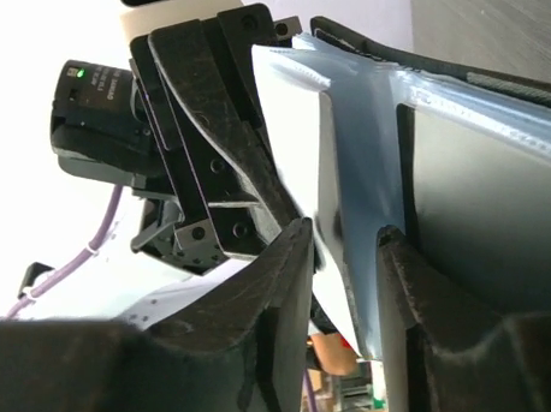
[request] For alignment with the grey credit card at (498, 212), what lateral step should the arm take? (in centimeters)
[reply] 2.8 centimeters to the right
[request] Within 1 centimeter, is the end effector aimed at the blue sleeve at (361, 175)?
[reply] no
